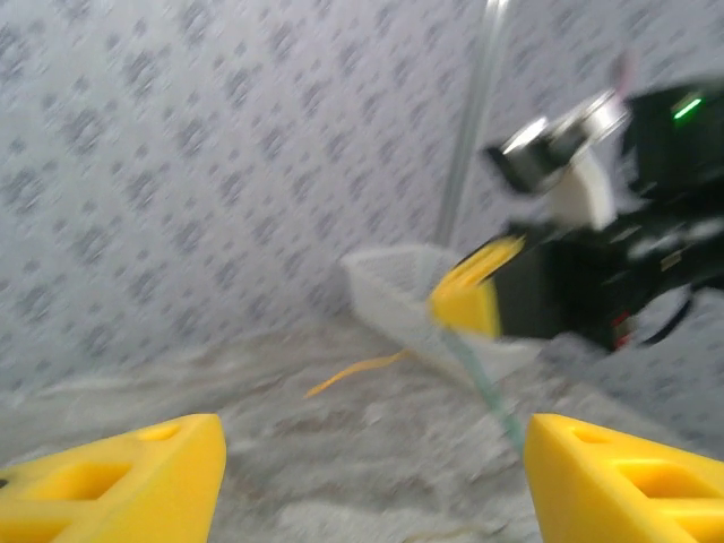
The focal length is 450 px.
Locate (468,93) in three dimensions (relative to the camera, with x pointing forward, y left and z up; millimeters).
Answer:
(857, -197, 347)

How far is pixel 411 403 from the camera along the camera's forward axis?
60.9 centimetres

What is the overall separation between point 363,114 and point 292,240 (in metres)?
0.232

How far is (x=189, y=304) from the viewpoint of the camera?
24.80 inches

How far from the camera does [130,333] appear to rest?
1.925 ft

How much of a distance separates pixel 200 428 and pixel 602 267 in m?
0.222

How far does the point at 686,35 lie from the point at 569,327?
619 mm

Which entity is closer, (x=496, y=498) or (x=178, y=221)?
(x=496, y=498)

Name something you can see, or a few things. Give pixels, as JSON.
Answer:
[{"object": "blurred green strand", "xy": [484, 385]}]

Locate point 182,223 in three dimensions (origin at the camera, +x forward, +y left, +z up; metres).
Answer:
(0.579, 0.242, 0.064)

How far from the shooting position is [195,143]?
0.551 m

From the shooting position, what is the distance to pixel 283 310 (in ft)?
2.475

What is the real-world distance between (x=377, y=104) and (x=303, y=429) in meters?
0.509

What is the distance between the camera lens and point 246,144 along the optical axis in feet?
1.959

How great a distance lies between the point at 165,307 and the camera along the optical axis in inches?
23.90

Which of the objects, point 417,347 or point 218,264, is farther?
point 417,347

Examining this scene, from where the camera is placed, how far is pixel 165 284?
595 mm

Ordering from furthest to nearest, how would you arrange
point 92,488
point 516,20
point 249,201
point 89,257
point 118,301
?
1. point 516,20
2. point 249,201
3. point 118,301
4. point 89,257
5. point 92,488
